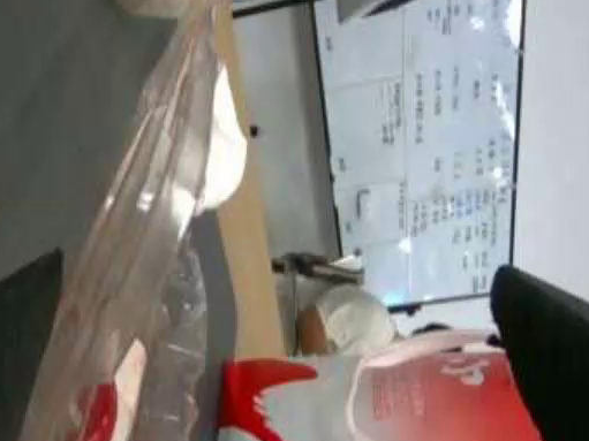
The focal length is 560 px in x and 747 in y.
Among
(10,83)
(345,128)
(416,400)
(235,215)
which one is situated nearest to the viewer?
(10,83)

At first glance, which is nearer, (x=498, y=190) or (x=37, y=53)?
(x=37, y=53)

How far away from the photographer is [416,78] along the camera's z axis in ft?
8.881

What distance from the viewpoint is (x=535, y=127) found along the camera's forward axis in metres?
2.739

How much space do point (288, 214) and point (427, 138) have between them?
0.841 m

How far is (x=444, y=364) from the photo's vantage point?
0.390m

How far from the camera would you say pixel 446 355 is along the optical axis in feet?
1.296

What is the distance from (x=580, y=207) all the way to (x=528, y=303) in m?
3.076

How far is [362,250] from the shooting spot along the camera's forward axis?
3.112 m

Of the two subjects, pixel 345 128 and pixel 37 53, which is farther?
pixel 345 128

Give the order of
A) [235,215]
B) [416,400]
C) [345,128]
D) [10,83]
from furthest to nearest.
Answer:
[345,128] → [235,215] → [416,400] → [10,83]

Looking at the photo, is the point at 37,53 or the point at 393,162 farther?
the point at 393,162

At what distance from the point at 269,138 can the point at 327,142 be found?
0.355 m

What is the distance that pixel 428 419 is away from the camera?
362 millimetres

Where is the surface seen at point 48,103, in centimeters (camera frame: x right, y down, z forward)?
(-9.5, -3.5, 21.0)

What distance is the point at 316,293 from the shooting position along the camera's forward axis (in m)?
2.188

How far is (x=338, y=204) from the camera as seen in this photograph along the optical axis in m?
3.001

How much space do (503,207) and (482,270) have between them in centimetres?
29.5

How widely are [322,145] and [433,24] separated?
0.739 meters

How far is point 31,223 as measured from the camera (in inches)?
7.53

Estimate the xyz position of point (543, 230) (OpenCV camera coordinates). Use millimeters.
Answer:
(1230, 44, 2952)

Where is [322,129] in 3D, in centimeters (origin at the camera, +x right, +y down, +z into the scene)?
(13.3, -35.8, 302.3)

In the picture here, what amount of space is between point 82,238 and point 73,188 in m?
0.017
